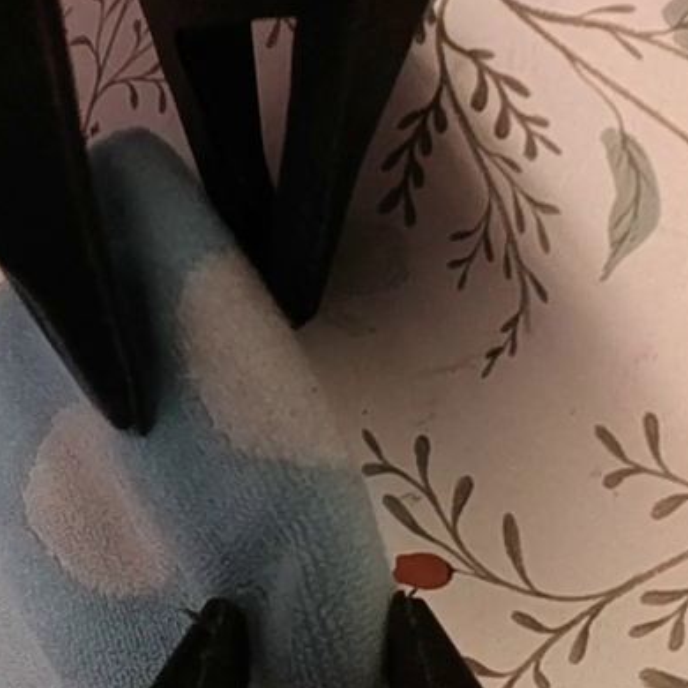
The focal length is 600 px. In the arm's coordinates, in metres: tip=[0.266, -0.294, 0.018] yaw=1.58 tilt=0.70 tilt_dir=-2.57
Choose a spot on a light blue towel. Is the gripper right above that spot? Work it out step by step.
Light blue towel: pixel (20, 570)
Spot straight below the gripper: (316, 623)
Gap right in the image ≈ -0.077 m
Gap up in the image ≈ -0.003 m
Image right, in the arm's axes = (cos(yaw), sin(yaw)) = (cos(1.58), sin(1.58)) = (-0.009, 1.000)
Image up, in the arm's axes = (-sin(yaw), cos(yaw)) = (-1.000, -0.009)
Move = gap right × image right + gap up × image up = -0.077 × (-0.009, 1.000) + (-0.003) × (-1.000, -0.009) = (0.004, -0.077) m
Target = tip + move = (0.266, -0.294) + (0.004, -0.077) = (0.270, -0.371) m
Length of the move = √(0.004² + (-0.077)²) = 0.077 m
Lined up (within 0.02 m)? 0.077 ≥ 0.02, so no
